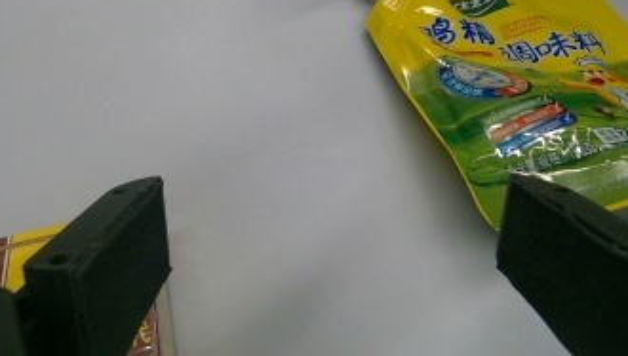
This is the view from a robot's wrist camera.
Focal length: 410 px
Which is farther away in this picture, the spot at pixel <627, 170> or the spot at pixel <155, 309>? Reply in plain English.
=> Comparing how far the spot at pixel <627, 170> and the spot at pixel <155, 309> are from the camera, the farther is the spot at pixel <627, 170>.
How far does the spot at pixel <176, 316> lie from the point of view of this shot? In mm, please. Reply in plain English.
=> In this image, the depth of the spot at pixel <176, 316> is roughly 149mm.
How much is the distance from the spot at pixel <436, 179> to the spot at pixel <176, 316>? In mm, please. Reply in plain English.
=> Going straight from the spot at pixel <436, 179> to the spot at pixel <176, 316> covers 123mm.
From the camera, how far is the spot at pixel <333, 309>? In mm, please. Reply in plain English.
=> The estimated depth of the spot at pixel <333, 309> from the camera is 153mm.
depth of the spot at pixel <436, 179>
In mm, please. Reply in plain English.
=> Seen from the camera, the spot at pixel <436, 179> lies at a depth of 189mm.
